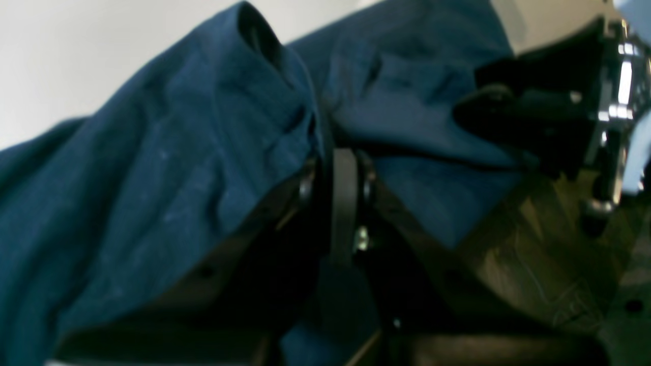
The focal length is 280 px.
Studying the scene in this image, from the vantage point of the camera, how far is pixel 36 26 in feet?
0.487

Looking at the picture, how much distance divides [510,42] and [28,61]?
387 mm

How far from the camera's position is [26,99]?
0.139 metres

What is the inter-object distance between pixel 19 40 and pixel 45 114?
4.7 cm

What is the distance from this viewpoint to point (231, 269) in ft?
0.203

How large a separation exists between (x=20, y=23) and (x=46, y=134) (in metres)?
0.072

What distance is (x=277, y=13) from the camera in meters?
0.199

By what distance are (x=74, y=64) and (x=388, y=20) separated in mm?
211

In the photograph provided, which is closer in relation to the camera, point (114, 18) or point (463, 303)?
point (463, 303)

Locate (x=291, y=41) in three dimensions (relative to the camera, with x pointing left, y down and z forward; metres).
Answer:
(0.028, -0.103, 0.196)

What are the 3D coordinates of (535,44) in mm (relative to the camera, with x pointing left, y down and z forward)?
(-222, -153, 297)

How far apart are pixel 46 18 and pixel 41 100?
0.052 meters

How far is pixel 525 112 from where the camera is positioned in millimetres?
171

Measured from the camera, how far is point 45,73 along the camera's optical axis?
145 millimetres

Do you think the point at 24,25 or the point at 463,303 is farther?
the point at 24,25

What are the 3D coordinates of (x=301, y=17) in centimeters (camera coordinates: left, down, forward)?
(2.2, -12.5, 20.4)

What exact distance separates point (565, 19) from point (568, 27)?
1.2cm

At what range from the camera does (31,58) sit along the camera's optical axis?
14.4cm

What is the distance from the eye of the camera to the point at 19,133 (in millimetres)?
134

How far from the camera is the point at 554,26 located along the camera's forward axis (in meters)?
0.315
